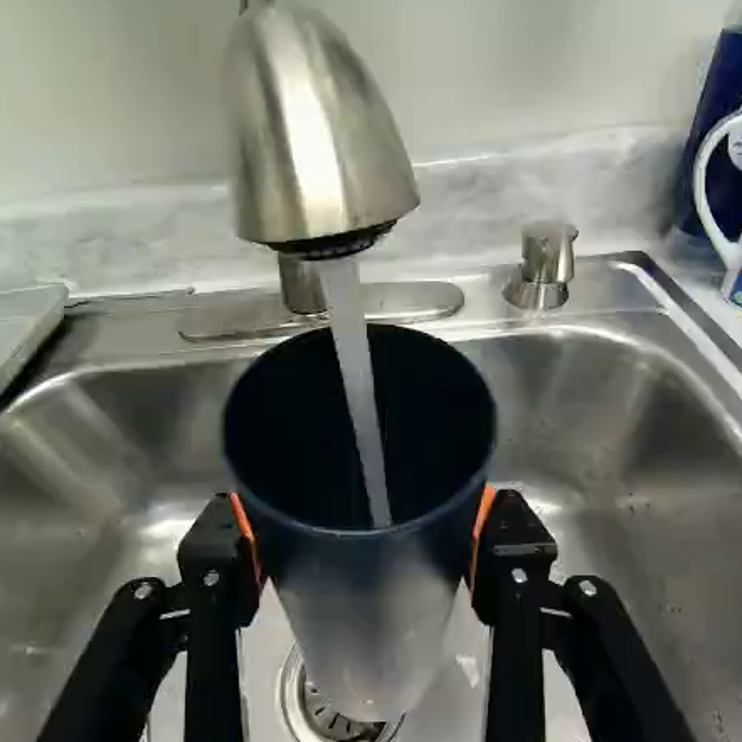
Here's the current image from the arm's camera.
Suppose a light puff of air blows the faucet at column 318, row 142 slightly toward the camera's left. Do the faucet at column 318, row 142 and the metal soap pump at column 544, row 265 end up further apart or closer together?
[A] closer together
[B] further apart
Answer: [B] further apart
If the image is read out row by row starting from the top, is the faucet at column 318, row 142 reached after the drain at column 332, row 729?
[A] no
[B] yes
Answer: [A] no
If this camera image were flipped horizontally twice, which side of the metal soap pump at column 544, row 265 would the faucet at column 318, row 142 be on: right or left?
[A] right
[B] left
Answer: [B] left
A time-of-flight sensor at the camera times light round trips. Which gives the longer round trip: the metal soap pump at column 544, row 265 or the faucet at column 318, row 142?
[A] the faucet
[B] the metal soap pump
Answer: [B] the metal soap pump
If both were the same real size, which would look bigger in the photo: the faucet at column 318, row 142 or the drain at column 332, row 729?
[A] the drain
[B] the faucet
Answer: [B] the faucet
Suppose the wrist-camera picture is spun 180 degrees. Of the drain at column 332, row 729 or the faucet at column 318, row 142, which ends up closer to the image's bottom?
[A] the faucet
[B] the drain
Answer: [A] the faucet
